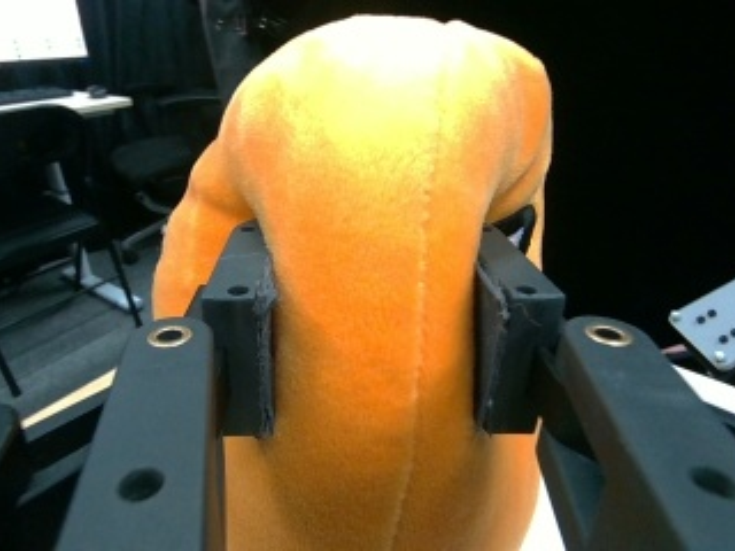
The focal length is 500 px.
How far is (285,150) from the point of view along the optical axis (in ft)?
0.276

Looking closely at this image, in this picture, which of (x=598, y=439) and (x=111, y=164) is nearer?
(x=598, y=439)

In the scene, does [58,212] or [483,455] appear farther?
[58,212]

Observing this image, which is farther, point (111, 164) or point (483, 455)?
point (111, 164)

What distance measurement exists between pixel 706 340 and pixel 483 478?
30.4 cm

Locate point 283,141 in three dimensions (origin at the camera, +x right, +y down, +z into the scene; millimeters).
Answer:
(-14, -23, 84)

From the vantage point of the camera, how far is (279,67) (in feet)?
0.283

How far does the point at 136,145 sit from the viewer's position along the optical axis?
2101 mm

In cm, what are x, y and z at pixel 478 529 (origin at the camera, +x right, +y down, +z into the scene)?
(2.2, 5.0, 9.9)

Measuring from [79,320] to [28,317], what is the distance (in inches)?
7.48

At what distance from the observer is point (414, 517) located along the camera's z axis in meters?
0.090

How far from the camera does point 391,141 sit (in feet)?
0.264

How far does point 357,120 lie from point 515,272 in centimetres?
3.7

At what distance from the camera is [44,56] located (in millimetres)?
1649

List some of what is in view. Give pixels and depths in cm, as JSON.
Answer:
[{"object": "orange plush toy", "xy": [375, 301], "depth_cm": 8.3}]

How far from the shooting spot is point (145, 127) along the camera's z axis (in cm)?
216.7

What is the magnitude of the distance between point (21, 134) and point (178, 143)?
2.951 ft

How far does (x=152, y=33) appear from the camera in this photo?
2.078 m
